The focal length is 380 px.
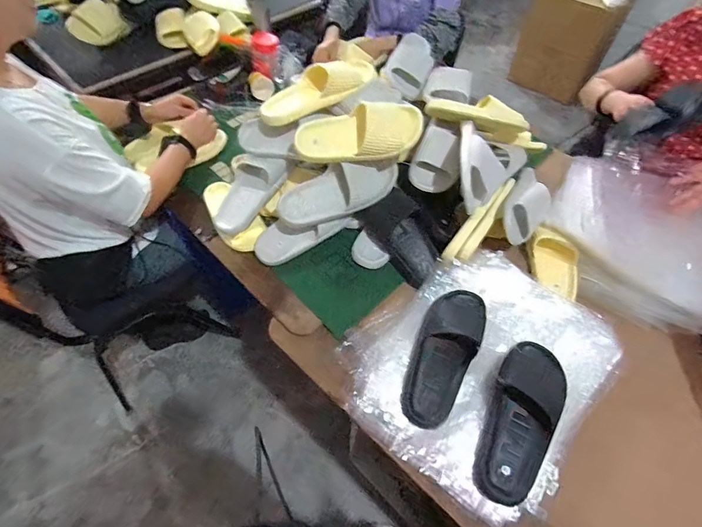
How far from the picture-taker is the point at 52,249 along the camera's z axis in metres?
0.92

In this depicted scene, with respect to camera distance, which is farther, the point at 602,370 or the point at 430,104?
the point at 430,104

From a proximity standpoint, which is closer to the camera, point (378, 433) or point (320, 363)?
point (378, 433)

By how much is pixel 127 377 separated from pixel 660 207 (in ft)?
5.16

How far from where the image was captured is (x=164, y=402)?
126.3cm

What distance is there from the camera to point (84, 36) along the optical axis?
3.680ft

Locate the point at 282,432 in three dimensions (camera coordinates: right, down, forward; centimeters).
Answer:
(-22.1, 54.3, 122.7)

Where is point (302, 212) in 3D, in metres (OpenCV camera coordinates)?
(-0.103, -0.108, 0.810)

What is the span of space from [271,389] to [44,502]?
0.69 metres

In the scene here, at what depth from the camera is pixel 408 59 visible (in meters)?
0.94

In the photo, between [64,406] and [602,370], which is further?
[64,406]

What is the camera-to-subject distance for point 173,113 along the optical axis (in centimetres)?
106.1

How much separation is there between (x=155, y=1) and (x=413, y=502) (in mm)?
1683

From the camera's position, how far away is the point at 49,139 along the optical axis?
0.69m

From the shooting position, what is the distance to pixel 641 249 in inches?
32.75

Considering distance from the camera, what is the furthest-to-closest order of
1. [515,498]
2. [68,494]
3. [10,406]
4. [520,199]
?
[10,406] → [68,494] → [520,199] → [515,498]

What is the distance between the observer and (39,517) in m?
1.08

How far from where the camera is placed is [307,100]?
0.78 m

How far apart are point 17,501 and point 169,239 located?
86.4 cm

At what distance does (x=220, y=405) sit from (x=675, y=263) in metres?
1.29

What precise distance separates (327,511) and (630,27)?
250.3 cm

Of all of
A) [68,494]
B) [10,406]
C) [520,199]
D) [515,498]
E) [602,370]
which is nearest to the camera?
[515,498]

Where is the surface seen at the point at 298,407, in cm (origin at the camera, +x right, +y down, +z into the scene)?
(-17.4, 47.5, 125.8)
